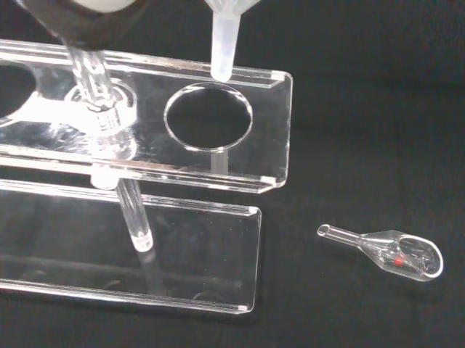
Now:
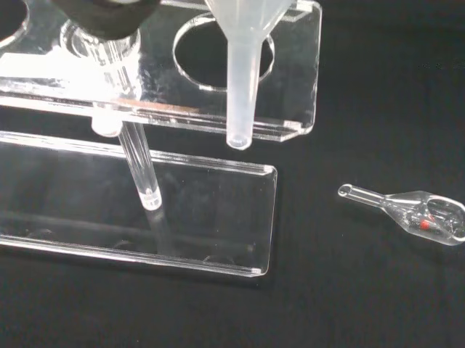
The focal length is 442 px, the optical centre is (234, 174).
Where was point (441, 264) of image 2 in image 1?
[415, 299]
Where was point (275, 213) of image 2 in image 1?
[260, 252]
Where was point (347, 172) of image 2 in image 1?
[326, 213]
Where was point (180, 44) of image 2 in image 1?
[172, 110]
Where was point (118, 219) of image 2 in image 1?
[111, 261]
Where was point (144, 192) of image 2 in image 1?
[137, 235]
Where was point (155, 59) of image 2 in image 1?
[149, 124]
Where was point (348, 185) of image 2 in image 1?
[326, 226]
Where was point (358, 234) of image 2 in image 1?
[337, 271]
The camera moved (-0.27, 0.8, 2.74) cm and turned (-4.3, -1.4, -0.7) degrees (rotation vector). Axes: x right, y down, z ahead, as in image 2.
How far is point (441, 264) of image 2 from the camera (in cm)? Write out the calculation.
In image 1: (415, 299)
Lens distortion: small
Without the rotation = (415, 299) rotated by (4.3, 1.4, 0.7) degrees = (423, 267)
Shift in x = 423 - 441 = -18 px
Pixels from centre = 423 - 234 = 189 px
Depth = (focal length · move right - pixels from centre · move ahead) / shift = (442 · (-0.27) - 189 · 2.74) / (-18) = (-119.34 - 517.86) / (-18) = -637.2 / (-18) = 35.4 cm
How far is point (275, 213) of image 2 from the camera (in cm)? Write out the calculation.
In image 1: (260, 252)
Lens distortion: small
Without the rotation = (260, 252) rotated by (4.3, 1.4, 0.7) degrees = (270, 219)
Shift in y = 219 - 213 = 6 px, too small to triangulate
Depth by eye ≈ 36.5 cm
